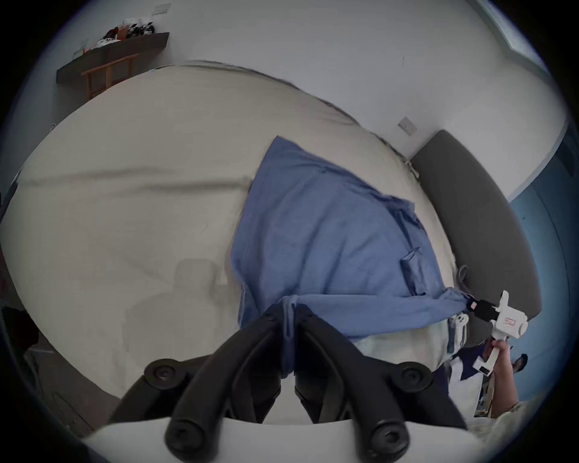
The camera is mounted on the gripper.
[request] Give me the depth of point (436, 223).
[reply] About 31.0 inches.
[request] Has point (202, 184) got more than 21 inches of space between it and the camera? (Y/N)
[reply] N.
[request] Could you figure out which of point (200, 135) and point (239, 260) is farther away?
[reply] Point (200, 135).
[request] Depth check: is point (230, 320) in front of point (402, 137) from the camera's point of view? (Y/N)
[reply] Y.
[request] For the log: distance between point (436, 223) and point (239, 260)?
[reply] About 44.0 inches.
